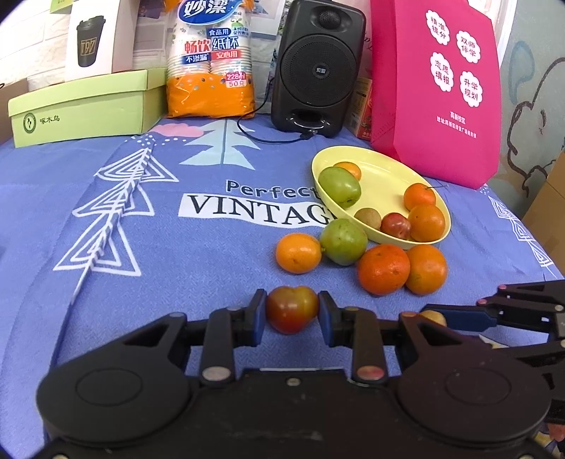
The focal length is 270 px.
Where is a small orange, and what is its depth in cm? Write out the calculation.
Pixel: (299, 250)
Edges: (275, 253), (321, 253)
Span in pixels = 321 − 275 = 46 px
Physical span ≈ 3.4 cm
Distance from the camera = focal length × physical span ÷ span in pixels = 270 × 3.4 ÷ 46 = 20.0 cm
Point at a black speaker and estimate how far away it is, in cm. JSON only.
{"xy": [322, 37], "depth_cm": 30.9}
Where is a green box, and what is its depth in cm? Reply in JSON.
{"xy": [126, 102], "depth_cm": 27.6}
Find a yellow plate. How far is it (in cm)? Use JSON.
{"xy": [385, 180], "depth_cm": 35.1}
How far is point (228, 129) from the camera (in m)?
0.366
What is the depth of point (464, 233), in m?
0.301
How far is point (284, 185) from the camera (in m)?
0.288
